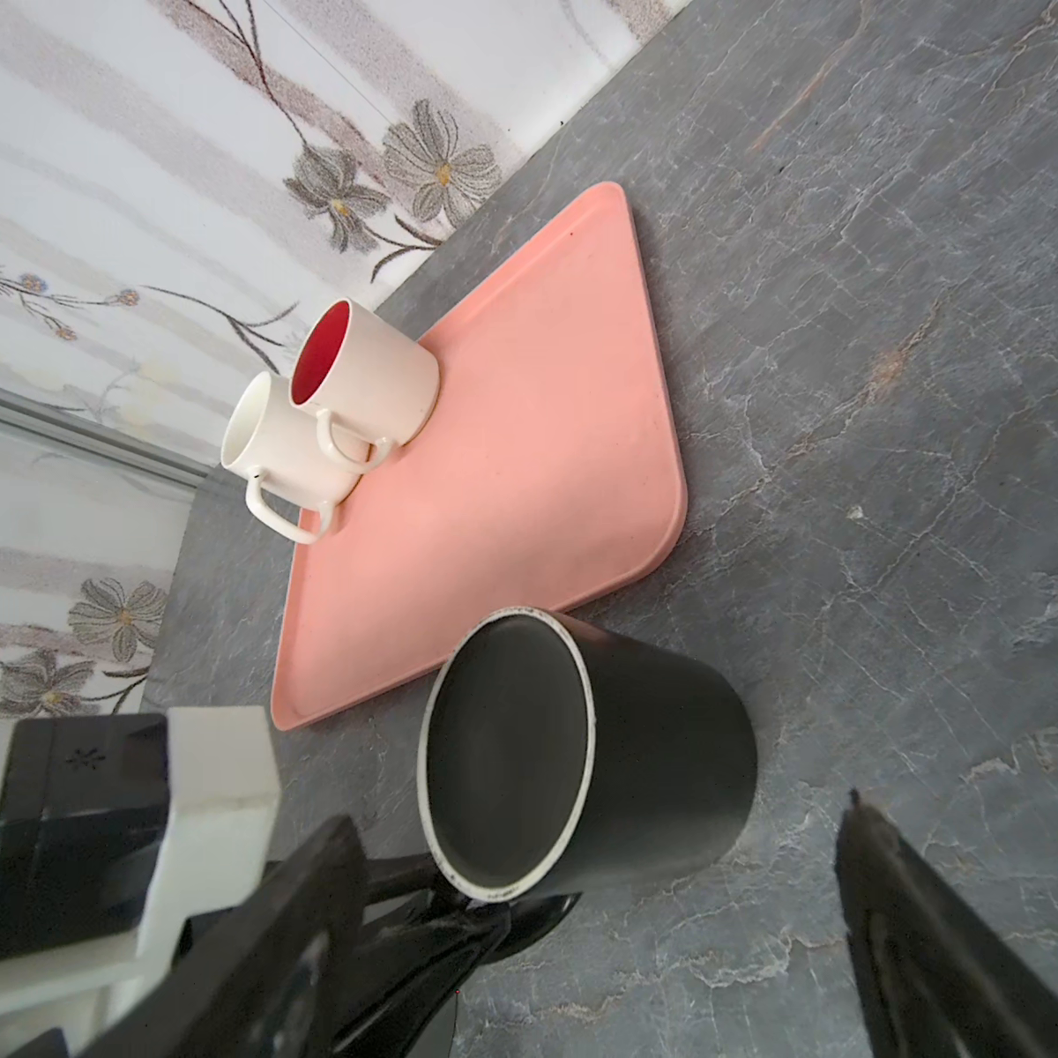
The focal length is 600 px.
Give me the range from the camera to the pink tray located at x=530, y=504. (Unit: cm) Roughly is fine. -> 35cm from the camera.
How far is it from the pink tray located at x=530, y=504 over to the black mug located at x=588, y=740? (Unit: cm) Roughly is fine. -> Around 20cm.
